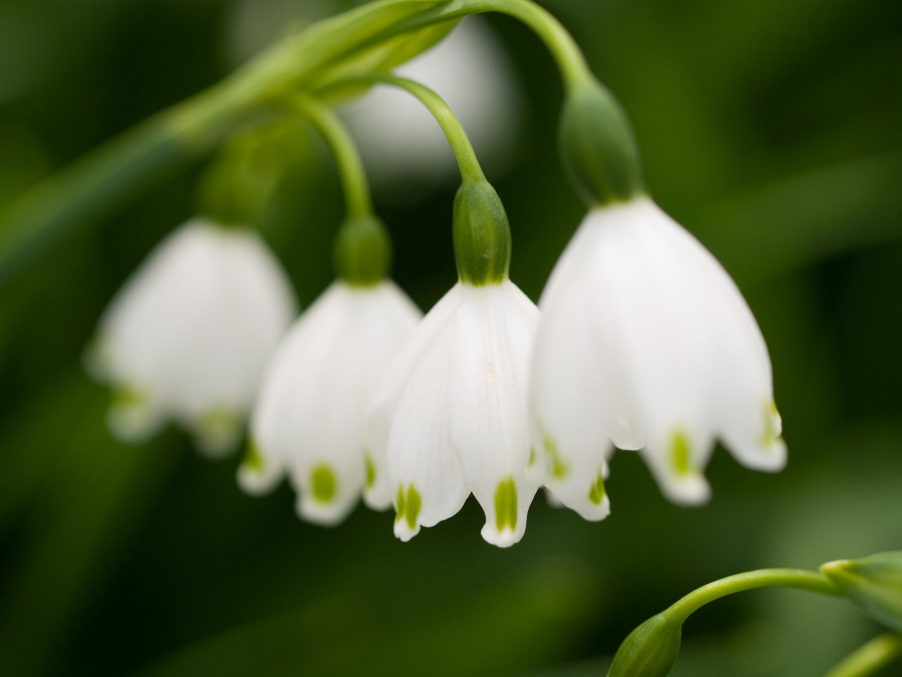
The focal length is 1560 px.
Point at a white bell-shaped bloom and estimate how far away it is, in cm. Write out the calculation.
Location: (647, 360)
Edge pixels: (622, 203), (671, 499)
Size in the image = √((671 − 622)² + (499 − 203)²) = 300 px
True size ≈ 1.8 cm
Depth = focal length × true size ÷ size in the image = 1560 × 1.8 ÷ 300 = 9.4 cm
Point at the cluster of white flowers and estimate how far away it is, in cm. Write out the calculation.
Location: (469, 350)
Edge pixels: (90, 360), (761, 338)
Size in the image = √((761 − 90)² + (360 − 338)²) = 671 px
True size ≈ 4.7 cm
Depth = focal length × true size ÷ size in the image = 1560 × 4.7 ÷ 671 = 10.9 cm
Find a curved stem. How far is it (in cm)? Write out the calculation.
Location: (750, 585)
Edge pixels: (663, 612), (823, 576)
Size in the image = √((823 − 663)² + (612 − 576)²) = 164 px
True size ≈ 1.0 cm
Depth = focal length × true size ÷ size in the image = 1560 × 1.0 ÷ 164 = 9.5 cm
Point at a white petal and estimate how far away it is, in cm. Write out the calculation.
Location: (658, 343)
Edge pixels: (629, 205), (691, 500)
Size in the image = √((691 − 629)² + (500 − 205)²) = 301 px
True size ≈ 1.8 cm
Depth = focal length × true size ÷ size in the image = 1560 × 1.8 ÷ 301 = 9.3 cm
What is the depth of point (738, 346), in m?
0.095
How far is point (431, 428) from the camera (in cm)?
10.8
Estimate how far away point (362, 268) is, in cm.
13.1
